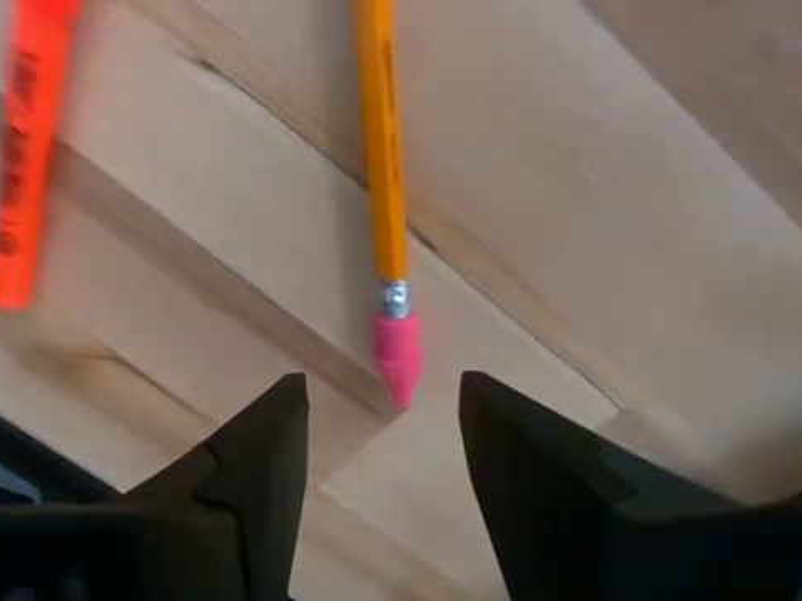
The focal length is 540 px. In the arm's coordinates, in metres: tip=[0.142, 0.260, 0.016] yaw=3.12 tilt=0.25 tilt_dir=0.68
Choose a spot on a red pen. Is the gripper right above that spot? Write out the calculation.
Red pen: at (29, 159)
Going straight down, the gripper lands at: (403, 334)
Gap right in the picture ≈ -0.087 m
Gap up in the picture ≈ 0.037 m
Picture right, in the arm's axes = (cos(yaw), sin(yaw)) = (cos(3.12), sin(3.12)) = (-1.000, 0.022)
Picture up, in the arm's axes = (-sin(yaw), cos(yaw)) = (-0.022, -1.000)
Move = gap right × picture right + gap up × picture up = -0.087 × (-1.000, 0.022) + 0.037 × (-0.022, -1.000) = (0.086, -0.039) m
New position = tip + move = (0.142, 0.260) + (0.086, -0.039) = (0.228, 0.221) m
Length of the move = √(0.086² + (-0.039)²) = 0.094 m
Lined up (within 0.02 m)? 0.094 ≥ 0.02, so no
